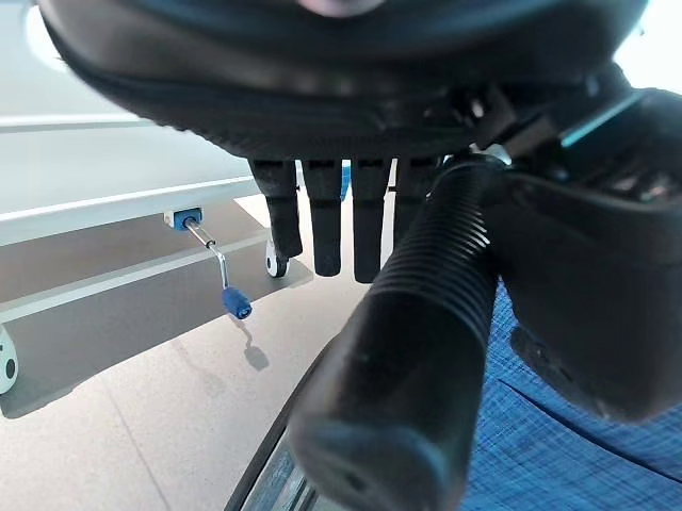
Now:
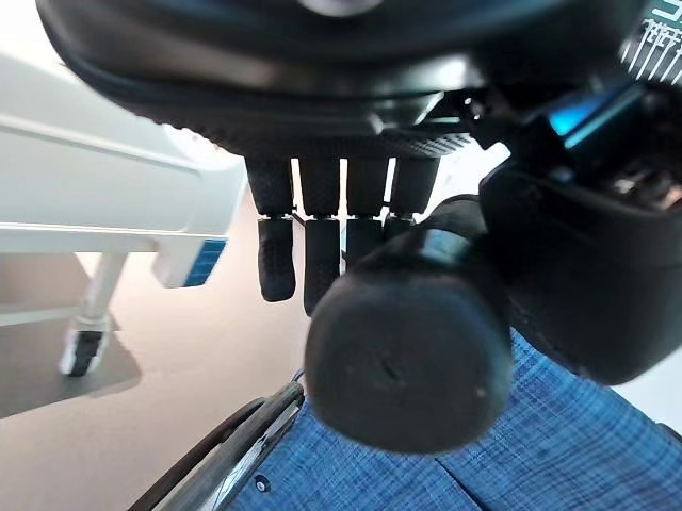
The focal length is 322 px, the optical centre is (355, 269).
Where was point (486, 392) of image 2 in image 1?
on the gripper
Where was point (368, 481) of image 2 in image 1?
hidden
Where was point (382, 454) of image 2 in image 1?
hidden
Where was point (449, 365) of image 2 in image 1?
on the gripper
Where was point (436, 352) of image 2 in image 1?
on the gripper
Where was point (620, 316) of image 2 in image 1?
on the gripper
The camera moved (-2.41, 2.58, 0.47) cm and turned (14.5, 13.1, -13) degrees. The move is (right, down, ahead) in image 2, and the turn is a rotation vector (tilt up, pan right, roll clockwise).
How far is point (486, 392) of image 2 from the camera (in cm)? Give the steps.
Same point in image 1: it moves with the camera, so can't triangulate
Estimated depth: about 3.9 cm
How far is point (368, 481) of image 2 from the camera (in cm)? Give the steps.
Same point in image 1: hidden, so can't triangulate
Estimated depth: about 23.4 cm
